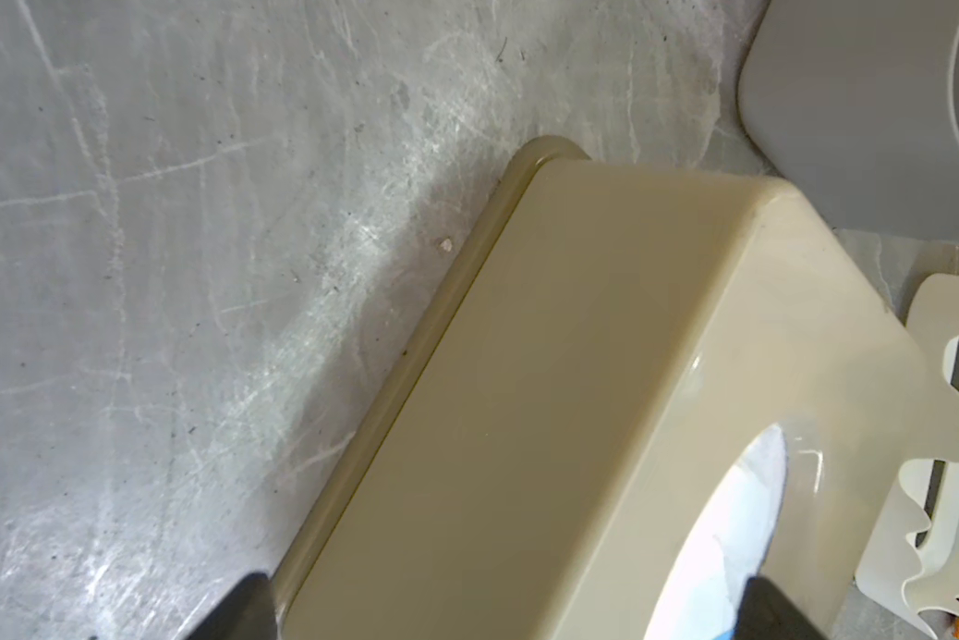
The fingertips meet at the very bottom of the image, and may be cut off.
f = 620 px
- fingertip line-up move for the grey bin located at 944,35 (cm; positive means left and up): [-14, 6]
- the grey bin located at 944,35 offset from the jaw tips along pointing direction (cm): 15
